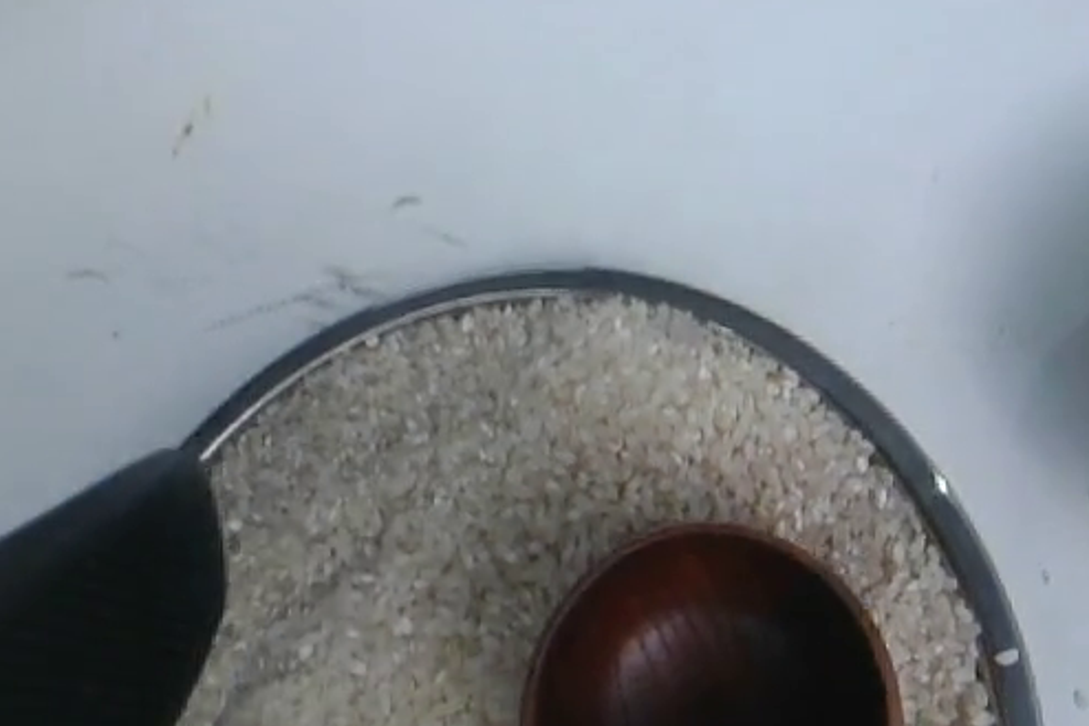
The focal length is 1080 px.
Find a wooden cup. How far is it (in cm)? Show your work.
Position in the image: (710, 691)
Edges: (525, 688), (898, 688)
Apparent size = 898 − 525 = 373 px
Physical size ≈ 7.4 cm
Depth = focal length × physical size ÷ apparent size = 1080 × 7.4 ÷ 373 = 21.4 cm
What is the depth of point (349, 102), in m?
0.365
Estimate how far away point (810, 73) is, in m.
0.338
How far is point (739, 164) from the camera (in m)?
0.331
